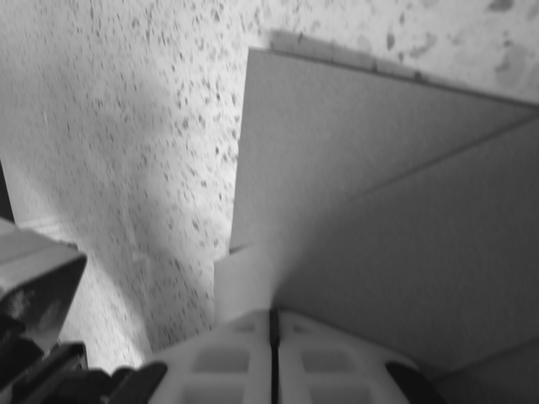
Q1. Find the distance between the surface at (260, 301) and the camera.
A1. 96 millimeters.

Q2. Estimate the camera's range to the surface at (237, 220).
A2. 96 millimeters.

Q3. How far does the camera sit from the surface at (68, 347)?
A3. 159 millimeters.

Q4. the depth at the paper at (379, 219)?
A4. 64 millimeters.

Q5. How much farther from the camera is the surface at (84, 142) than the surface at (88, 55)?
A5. 31 millimeters.

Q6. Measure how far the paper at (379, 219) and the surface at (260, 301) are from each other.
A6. 48 millimeters.

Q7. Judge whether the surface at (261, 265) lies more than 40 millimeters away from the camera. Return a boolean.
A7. True

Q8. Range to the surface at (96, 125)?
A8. 170 millimeters.

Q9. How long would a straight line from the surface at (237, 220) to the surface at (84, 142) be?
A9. 143 millimeters.

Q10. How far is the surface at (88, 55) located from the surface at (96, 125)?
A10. 33 millimeters.

